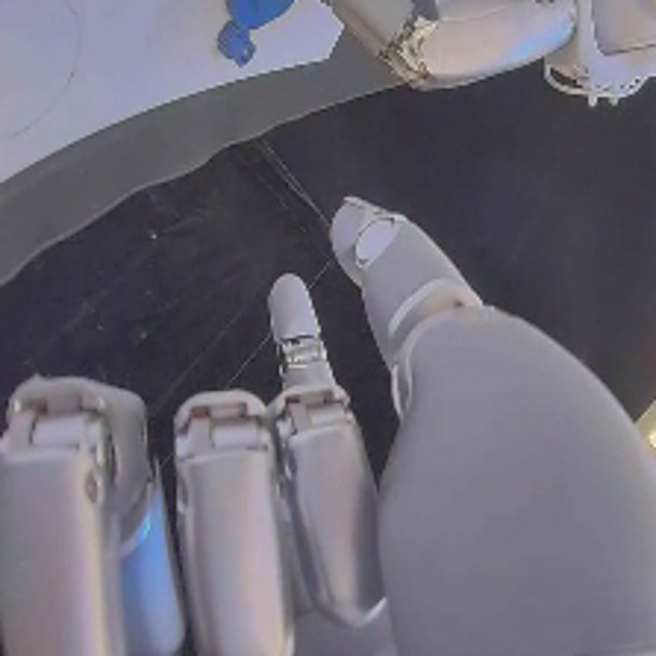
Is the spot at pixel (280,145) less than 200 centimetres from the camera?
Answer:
Yes.
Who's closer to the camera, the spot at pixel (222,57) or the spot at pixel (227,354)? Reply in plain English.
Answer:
The spot at pixel (222,57).
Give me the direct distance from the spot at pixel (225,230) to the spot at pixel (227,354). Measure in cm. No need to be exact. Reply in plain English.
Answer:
Somewhere around 25 centimetres.
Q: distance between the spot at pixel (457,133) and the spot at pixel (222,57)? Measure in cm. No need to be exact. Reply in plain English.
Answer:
About 67 centimetres apart.
